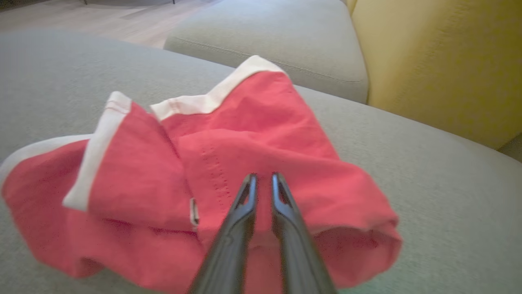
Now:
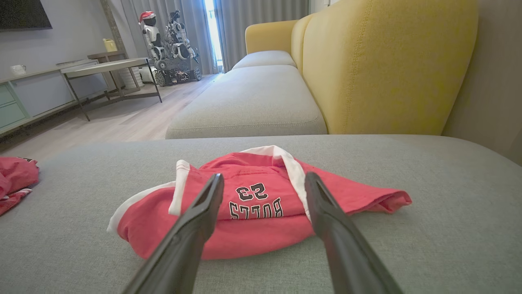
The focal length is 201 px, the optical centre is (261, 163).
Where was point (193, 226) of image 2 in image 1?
on the gripper
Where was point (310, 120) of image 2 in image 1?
[353, 80]
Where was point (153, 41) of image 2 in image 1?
out of view
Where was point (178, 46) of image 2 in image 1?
out of view
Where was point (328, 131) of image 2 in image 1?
[367, 101]
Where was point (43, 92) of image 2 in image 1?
out of view
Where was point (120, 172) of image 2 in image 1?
[78, 80]
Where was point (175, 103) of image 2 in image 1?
[190, 10]
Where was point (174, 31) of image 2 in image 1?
out of view
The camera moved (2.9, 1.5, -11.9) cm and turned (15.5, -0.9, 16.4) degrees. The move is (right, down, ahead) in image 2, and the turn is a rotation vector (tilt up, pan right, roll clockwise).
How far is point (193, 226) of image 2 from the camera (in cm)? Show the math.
In image 1: it moves with the camera, so can't triangulate
Depth by eye ≈ 7.6 cm
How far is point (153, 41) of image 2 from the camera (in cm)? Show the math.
In image 1: out of view, so can't triangulate
Depth by eye ≈ 315.8 cm
